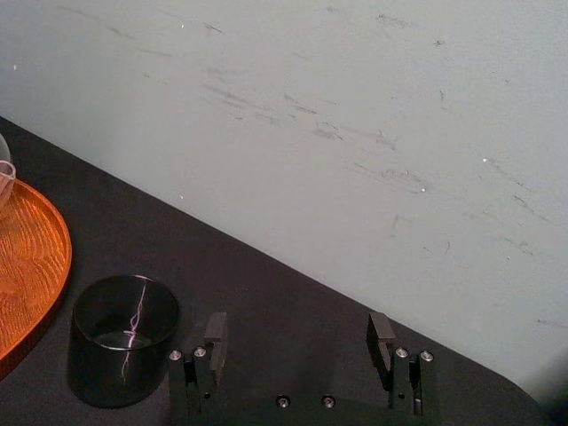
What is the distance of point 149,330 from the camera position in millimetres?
269

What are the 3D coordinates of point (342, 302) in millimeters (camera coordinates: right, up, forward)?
(67, -99, 415)

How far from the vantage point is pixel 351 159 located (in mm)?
381

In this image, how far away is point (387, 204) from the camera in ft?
1.267

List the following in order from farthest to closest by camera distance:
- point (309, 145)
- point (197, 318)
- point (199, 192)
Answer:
point (199, 192)
point (309, 145)
point (197, 318)

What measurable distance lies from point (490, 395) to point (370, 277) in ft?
0.564

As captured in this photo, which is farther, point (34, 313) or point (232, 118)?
point (232, 118)

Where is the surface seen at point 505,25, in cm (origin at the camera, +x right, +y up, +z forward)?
(19.2, 16.9, 30.3)

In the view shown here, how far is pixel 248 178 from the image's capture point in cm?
42.4

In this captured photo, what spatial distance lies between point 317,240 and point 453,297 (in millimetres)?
170

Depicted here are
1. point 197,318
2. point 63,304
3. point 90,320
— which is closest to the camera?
point 90,320

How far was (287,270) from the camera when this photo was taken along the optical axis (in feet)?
1.427

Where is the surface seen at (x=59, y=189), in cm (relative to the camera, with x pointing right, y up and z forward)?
(-26.9, 3.5, 41.3)

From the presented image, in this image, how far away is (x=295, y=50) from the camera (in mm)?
361

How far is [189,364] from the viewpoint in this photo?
0.148 metres

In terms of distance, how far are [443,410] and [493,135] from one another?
0.266m

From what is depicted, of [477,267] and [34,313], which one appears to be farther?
[477,267]

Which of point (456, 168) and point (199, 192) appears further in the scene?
point (199, 192)

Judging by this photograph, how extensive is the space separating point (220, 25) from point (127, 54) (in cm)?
12.9

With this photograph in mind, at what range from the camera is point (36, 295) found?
273mm

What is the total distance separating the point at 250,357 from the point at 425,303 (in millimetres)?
225

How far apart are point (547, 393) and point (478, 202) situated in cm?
24.9

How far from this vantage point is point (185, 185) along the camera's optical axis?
1.489ft
